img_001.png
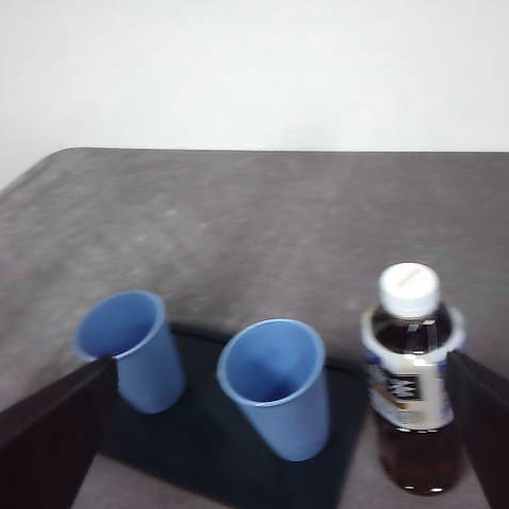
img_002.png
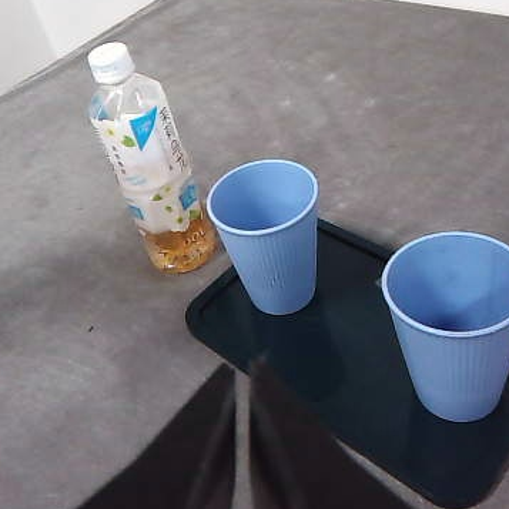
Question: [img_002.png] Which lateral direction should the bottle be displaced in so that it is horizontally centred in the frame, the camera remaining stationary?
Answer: right

